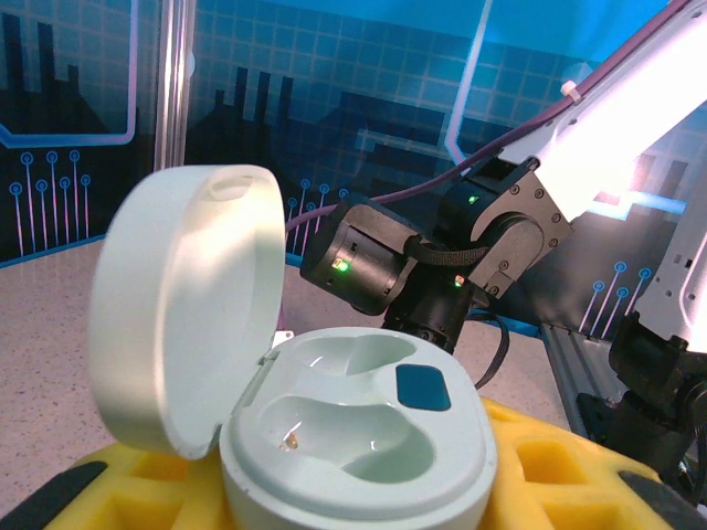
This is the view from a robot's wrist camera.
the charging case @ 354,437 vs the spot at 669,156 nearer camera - the charging case @ 354,437
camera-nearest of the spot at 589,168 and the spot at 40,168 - the spot at 589,168
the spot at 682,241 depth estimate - 36 centimetres
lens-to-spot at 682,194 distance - 62 centimetres
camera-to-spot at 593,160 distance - 28 centimetres
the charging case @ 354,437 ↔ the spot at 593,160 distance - 28 centimetres
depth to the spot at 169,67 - 74 centimetres
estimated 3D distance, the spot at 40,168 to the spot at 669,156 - 89 centimetres
